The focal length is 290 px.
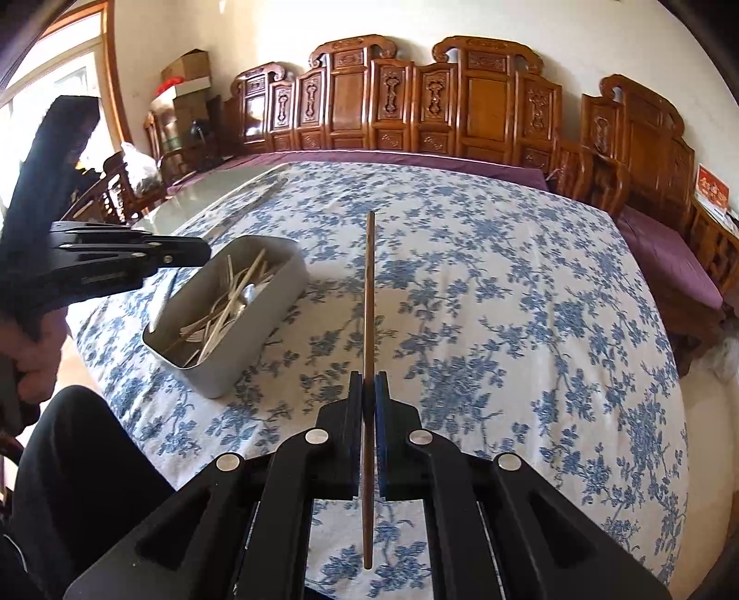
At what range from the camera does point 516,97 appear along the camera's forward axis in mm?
860

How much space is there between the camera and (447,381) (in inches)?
9.79

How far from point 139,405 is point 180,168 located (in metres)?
1.855

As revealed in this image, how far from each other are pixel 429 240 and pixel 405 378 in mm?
239

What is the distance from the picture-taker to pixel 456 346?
0.276m

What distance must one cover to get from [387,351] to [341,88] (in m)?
1.527

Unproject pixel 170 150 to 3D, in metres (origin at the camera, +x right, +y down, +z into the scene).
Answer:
(-1.375, -1.123, 1.389)

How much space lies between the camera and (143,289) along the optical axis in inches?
15.74

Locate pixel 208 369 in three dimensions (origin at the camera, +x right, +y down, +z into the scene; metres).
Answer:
(-0.143, 0.052, 0.223)

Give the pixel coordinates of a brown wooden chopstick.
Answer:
(369, 318)

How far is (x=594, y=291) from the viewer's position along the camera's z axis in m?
0.314

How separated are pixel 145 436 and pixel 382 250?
1.283ft

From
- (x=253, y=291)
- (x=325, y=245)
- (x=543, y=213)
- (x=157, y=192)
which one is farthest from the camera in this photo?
(x=157, y=192)

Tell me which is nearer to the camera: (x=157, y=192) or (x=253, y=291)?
(x=253, y=291)

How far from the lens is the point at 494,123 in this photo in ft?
3.205

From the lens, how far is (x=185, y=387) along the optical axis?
259 mm

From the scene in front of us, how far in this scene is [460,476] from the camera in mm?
61

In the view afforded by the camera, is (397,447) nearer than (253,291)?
Yes
